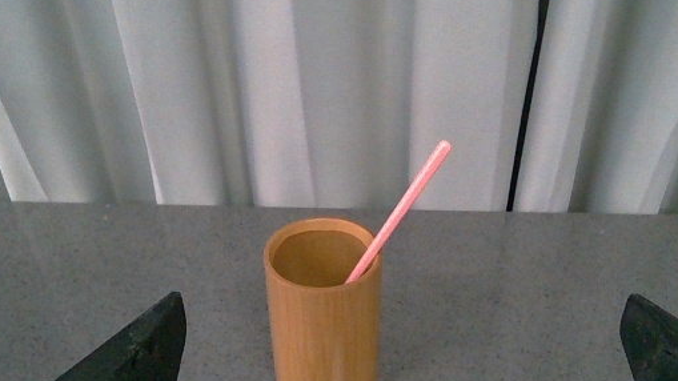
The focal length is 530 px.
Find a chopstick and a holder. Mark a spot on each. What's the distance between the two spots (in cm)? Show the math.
Chopstick: pixel (400, 209), depth: about 33.5 cm
Holder: pixel (321, 320), depth: about 33.6 cm
Offset across the image: about 8.6 cm
Depth offset = 33.6 - 33.5 = 0.1 cm
Total distance = sqrt(offset across the image^2 + depth offset^2) = sqrt(8.6^2 + 0.1^2) = 8.6 cm
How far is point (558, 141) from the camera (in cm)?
59.5
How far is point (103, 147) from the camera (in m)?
0.69
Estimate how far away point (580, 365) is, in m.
0.44
